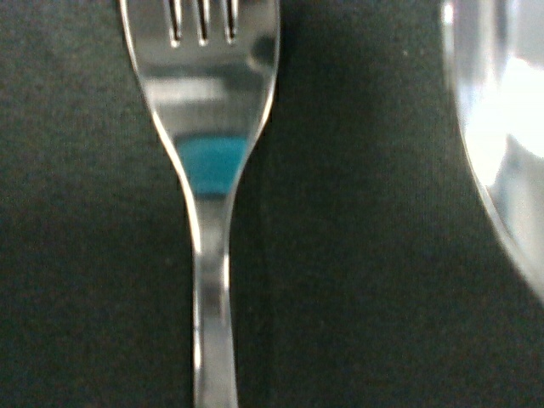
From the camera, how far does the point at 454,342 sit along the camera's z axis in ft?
0.33

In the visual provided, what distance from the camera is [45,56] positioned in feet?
0.33

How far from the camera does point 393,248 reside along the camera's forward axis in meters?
0.10

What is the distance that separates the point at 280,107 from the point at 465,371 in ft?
0.20

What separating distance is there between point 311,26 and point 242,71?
0.053ft

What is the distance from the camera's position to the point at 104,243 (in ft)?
0.33

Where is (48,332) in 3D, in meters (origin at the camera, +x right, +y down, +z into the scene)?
(-0.044, 0.025, 0.101)

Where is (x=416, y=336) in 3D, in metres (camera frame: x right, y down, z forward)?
(0.028, 0.025, 0.100)

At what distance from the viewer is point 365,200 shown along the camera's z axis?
100 millimetres

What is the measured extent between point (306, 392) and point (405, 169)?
0.05 metres

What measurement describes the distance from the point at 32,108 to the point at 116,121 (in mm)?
16

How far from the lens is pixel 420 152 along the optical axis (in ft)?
0.33

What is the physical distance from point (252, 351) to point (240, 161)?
0.121 ft

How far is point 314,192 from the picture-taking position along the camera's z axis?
100 mm

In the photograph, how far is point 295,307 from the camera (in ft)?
0.33

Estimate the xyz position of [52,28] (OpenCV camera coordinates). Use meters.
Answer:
(-0.043, -0.034, 0.101)

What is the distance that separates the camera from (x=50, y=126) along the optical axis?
3.98 inches

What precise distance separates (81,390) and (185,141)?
0.172ft
